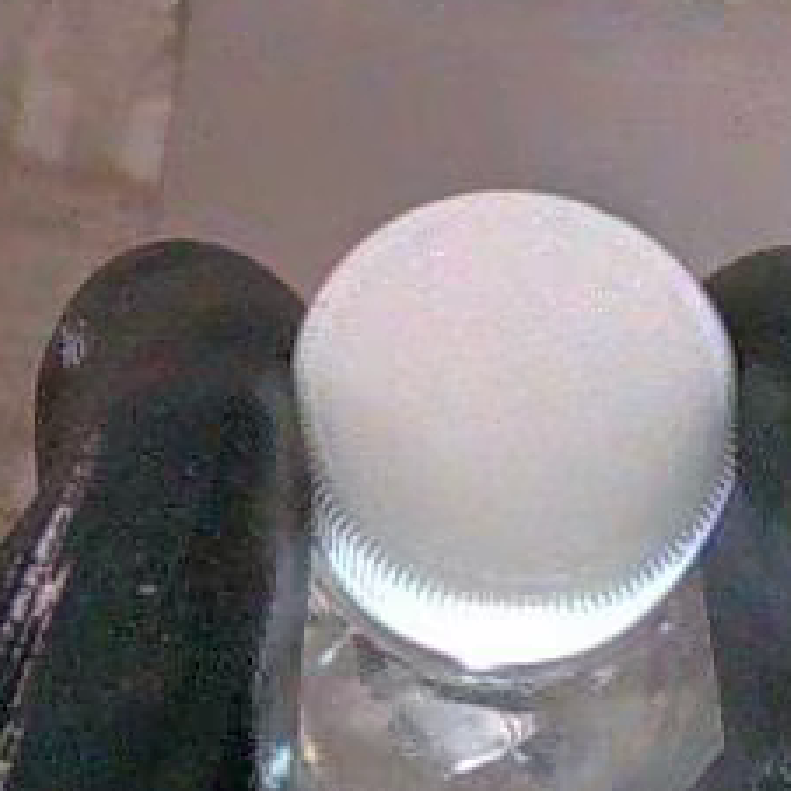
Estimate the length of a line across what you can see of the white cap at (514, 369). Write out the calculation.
Actual size: about 2.8 cm
Opposite edges: (495, 195), (547, 658)
Size in the image = sqrt((547 - 495)^2 + (658 - 195)^2) = 466 px
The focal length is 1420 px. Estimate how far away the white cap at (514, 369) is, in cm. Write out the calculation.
Distance from the camera = focal length * actual size / size in the image = 1420 * 2.8 / 466 = 8.5 cm
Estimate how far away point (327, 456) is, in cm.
8.5
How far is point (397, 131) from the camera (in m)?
0.628
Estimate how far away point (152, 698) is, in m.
0.059
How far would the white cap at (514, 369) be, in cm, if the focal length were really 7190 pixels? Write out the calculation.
Distance from the camera = focal length * actual size / size in the image = 7190 * 2.8 / 466 = 43.2 cm
